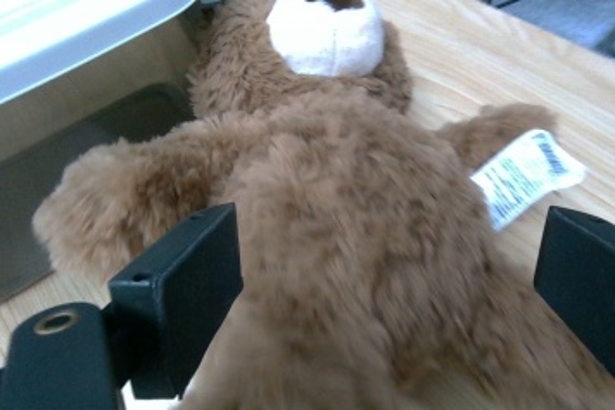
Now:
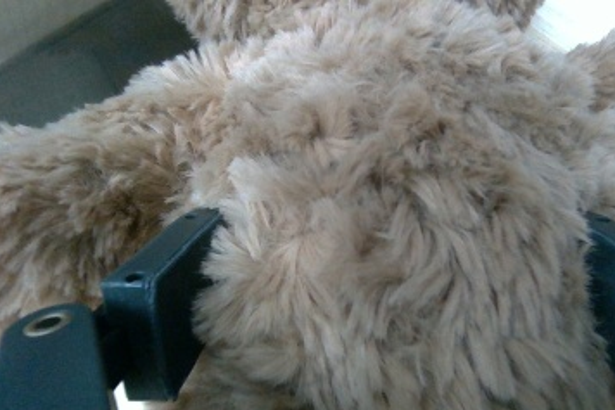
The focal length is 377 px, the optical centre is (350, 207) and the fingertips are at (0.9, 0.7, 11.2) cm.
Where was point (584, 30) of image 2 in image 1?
[433, 124]
